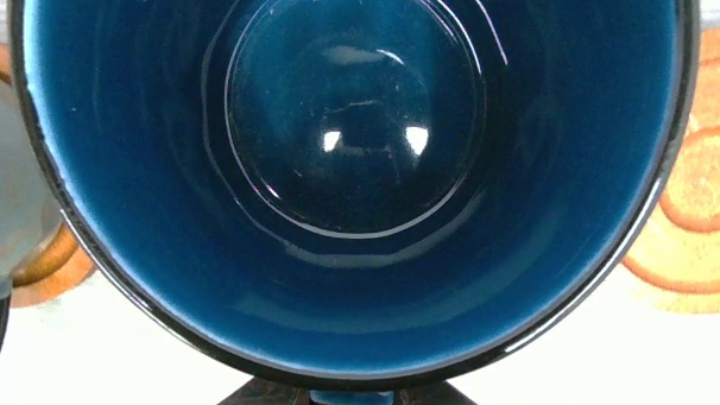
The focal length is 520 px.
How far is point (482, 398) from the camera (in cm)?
23.8
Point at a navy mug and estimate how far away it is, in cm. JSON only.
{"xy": [358, 160], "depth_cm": 14.6}
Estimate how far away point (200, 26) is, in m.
0.116
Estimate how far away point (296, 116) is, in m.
0.142
